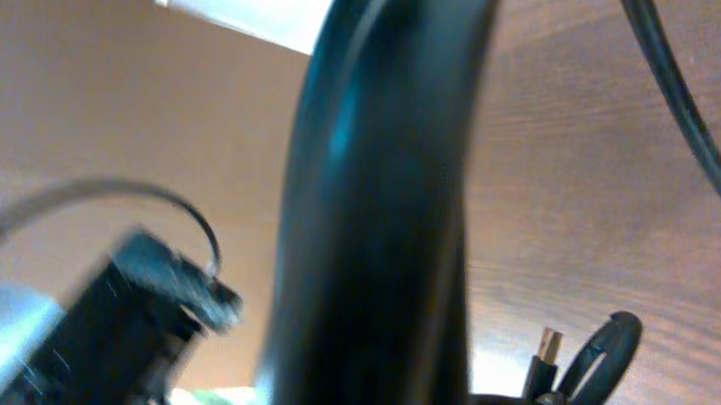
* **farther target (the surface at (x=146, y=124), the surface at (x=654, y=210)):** the surface at (x=146, y=124)
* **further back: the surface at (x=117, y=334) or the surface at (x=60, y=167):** the surface at (x=60, y=167)
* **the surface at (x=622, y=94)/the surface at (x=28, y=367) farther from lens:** the surface at (x=622, y=94)
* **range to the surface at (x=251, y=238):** 0.945m
